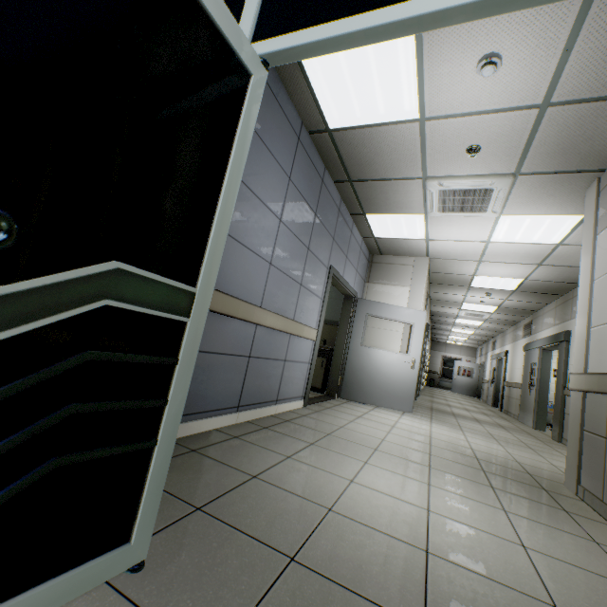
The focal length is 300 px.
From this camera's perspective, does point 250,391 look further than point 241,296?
Yes

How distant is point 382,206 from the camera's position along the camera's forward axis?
4.86m

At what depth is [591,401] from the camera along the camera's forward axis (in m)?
2.86

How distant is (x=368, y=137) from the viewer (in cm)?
343

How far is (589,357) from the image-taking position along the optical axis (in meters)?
3.01

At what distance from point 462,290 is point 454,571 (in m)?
8.24

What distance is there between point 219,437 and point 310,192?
294 cm

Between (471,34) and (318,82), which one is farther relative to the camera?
(318,82)

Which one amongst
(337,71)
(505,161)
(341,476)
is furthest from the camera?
(505,161)

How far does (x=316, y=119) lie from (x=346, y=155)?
2.14 ft

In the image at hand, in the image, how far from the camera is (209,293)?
1.17 metres

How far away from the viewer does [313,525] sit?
1484mm

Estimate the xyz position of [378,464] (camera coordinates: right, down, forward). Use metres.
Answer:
(0.65, 1.38, 2.60)

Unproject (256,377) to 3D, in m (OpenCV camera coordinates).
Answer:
(-0.50, 0.79, 3.21)

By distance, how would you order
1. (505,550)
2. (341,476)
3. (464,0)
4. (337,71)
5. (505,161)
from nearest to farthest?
(464,0)
(505,550)
(341,476)
(337,71)
(505,161)

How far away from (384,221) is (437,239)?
3.70ft

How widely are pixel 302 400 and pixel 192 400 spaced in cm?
227

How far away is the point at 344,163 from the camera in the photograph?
13.1 ft

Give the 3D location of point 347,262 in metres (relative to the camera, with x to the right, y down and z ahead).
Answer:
(0.81, -0.76, 5.59)

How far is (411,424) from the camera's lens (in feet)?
15.9

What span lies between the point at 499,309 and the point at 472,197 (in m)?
7.13

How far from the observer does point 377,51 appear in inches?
97.2

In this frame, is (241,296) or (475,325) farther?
(475,325)
